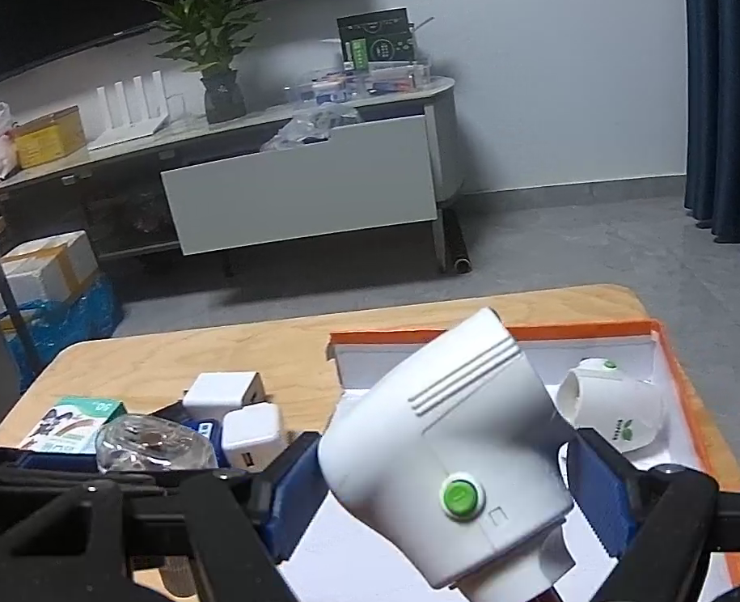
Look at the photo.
From the camera's point of view, is point (x=214, y=87) or point (x=209, y=570) farther away? Reply in plain English. Point (x=214, y=87) is further.
At what distance from the camera does point (x=232, y=505) appear? Reply in plain English. About 9 centimetres from the camera.
Estimate the distance between the camera and point (x=444, y=326). Reply in plain English. Roughly 50 centimetres.
How far off is point (x=459, y=6) from whoever took this picture? Reply in plain English. 145 centimetres or so.
